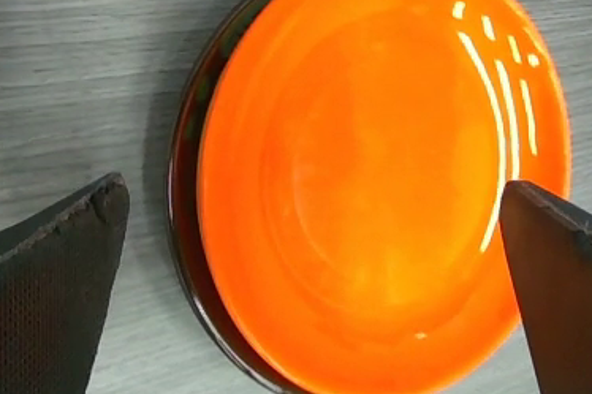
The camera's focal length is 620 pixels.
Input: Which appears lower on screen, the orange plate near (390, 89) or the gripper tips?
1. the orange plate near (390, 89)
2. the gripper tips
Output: 2. the gripper tips
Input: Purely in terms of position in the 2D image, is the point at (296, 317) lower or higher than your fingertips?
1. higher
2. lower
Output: 2. lower
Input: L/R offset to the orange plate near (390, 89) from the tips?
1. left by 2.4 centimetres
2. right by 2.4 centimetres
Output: 2. right by 2.4 centimetres
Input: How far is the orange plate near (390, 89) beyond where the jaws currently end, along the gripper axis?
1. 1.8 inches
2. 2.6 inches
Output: 2. 2.6 inches
